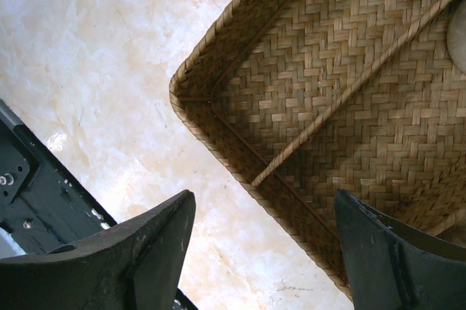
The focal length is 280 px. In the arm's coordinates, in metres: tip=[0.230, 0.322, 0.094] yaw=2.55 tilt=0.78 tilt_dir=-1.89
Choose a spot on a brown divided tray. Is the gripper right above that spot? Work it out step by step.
Brown divided tray: pixel (320, 90)
Going straight down, the gripper lands at: (291, 170)
Gap right in the image ≈ 0.022 m
Gap up in the image ≈ 0.062 m
Image right, in the arm's axes = (cos(yaw), sin(yaw)) = (cos(2.55), sin(2.55)) = (-0.830, 0.558)
Image up, in the arm's axes = (-sin(yaw), cos(yaw)) = (-0.558, -0.830)
Move = gap right × image right + gap up × image up = 0.022 × (-0.830, 0.558) + 0.062 × (-0.558, -0.830) = (-0.053, -0.039) m
New position = tip + move = (0.230, 0.322) + (-0.053, -0.039) = (0.177, 0.283) m
Length of the move = √((-0.053)² + (-0.039)²) = 0.066 m
Lined up (within 0.02 m)? 0.066 ≥ 0.02, so no
